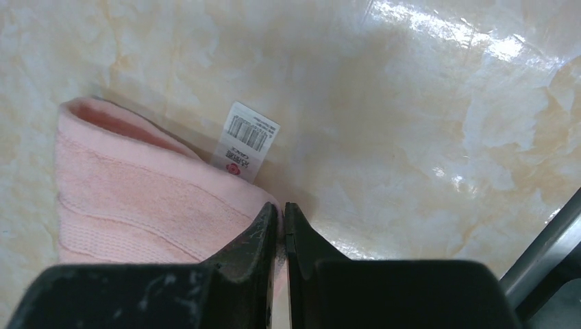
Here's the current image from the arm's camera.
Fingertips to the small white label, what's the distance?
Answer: 49 millimeters.
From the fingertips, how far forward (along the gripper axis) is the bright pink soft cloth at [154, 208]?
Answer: 22 millimeters.
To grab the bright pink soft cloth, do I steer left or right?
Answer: Left.
